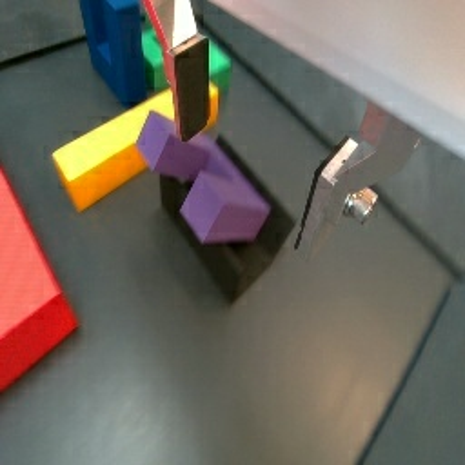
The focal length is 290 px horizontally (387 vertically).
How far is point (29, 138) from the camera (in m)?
0.34
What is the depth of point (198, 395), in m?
0.24
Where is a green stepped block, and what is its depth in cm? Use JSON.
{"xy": [218, 62], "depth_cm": 40.6}
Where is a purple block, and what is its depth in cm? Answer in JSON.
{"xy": [157, 142], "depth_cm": 24.4}
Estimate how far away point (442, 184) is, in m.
0.34
